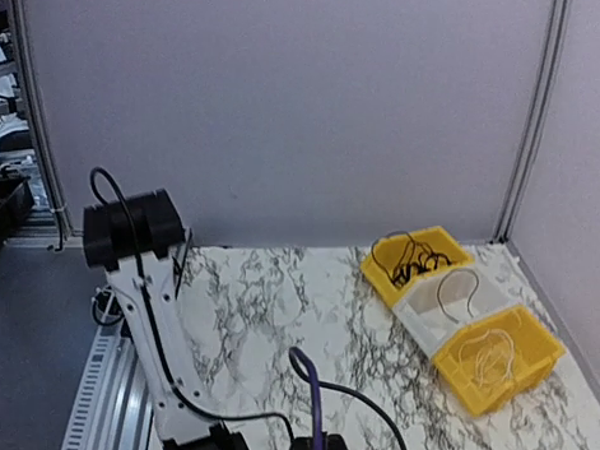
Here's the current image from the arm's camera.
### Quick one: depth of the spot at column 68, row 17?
Roughly 67.4 cm

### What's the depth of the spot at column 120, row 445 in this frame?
Roughly 51.8 cm

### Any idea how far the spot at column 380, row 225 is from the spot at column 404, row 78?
Roughly 33.4 cm

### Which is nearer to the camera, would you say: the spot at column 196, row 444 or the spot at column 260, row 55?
The spot at column 196, row 444

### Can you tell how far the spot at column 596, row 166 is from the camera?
Roughly 64.7 cm

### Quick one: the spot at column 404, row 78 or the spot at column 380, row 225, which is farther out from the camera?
The spot at column 380, row 225

